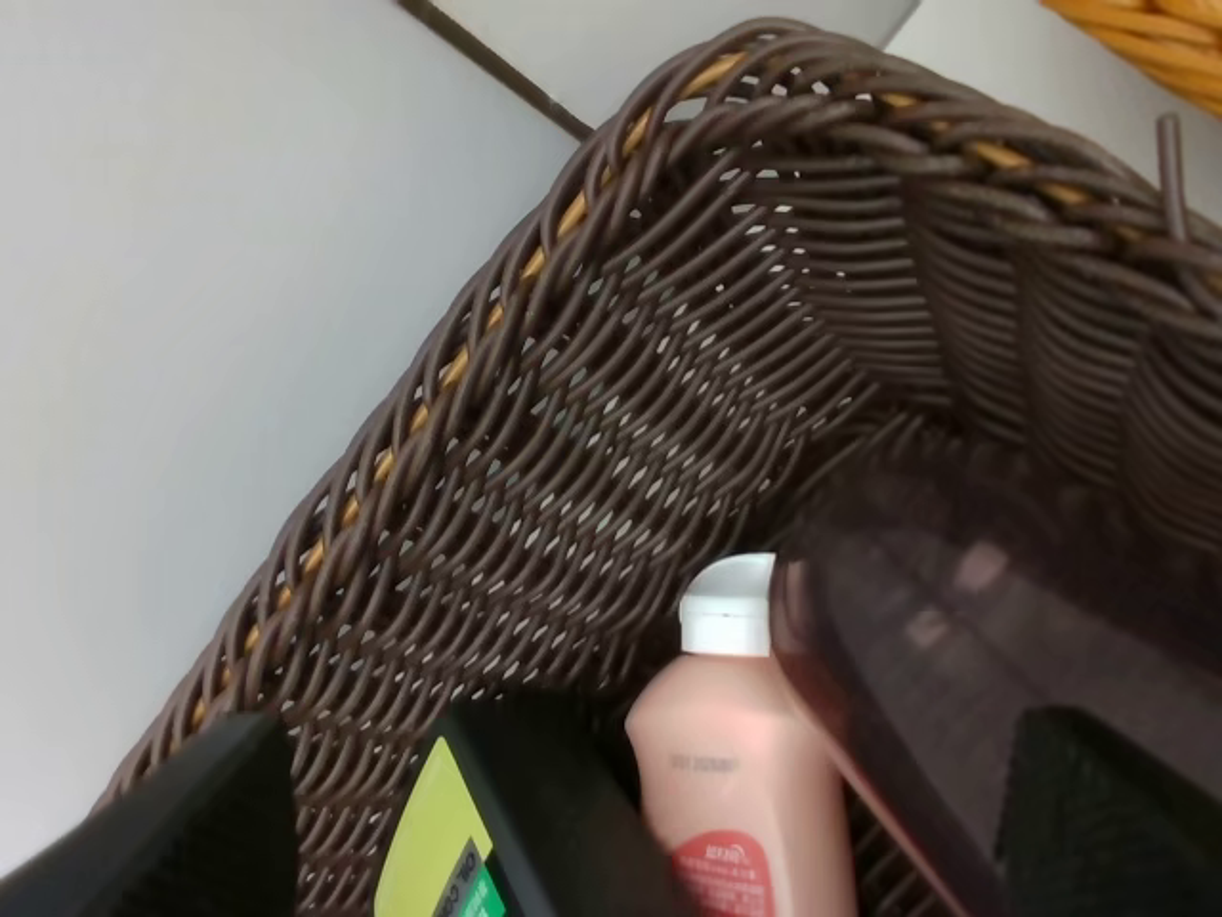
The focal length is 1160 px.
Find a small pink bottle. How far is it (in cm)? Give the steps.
Position in the image: (736, 784)
Endpoints: (638, 769), (820, 731)
Apparent span = sqrt((820 - 638)**2 + (769 - 731)**2) = 186 px
Physical span ~ 3.9 cm
Depth = focal length * physical span / apparent span = 1160 * 3.9 / 186 = 24.3 cm
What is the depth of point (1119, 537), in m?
0.215
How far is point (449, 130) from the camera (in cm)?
25.6
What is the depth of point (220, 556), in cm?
27.6
